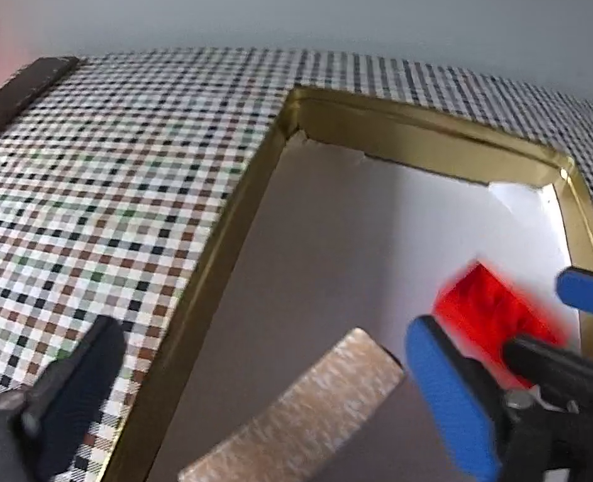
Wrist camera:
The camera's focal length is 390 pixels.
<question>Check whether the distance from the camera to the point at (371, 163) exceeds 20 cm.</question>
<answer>yes</answer>
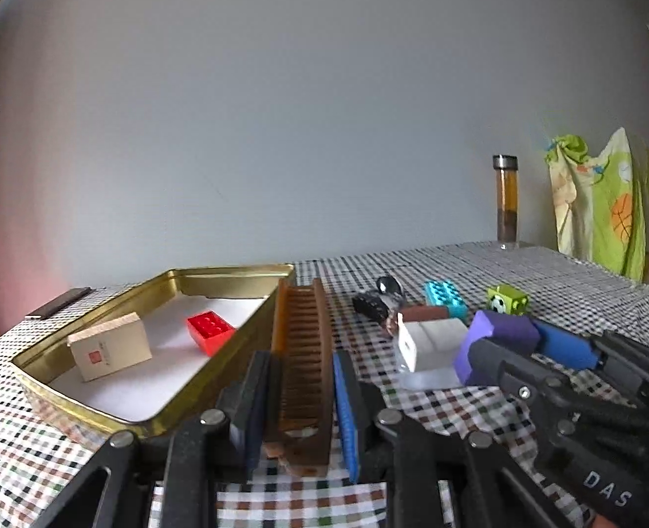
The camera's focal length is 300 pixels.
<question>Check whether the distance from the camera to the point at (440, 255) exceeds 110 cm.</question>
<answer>no</answer>
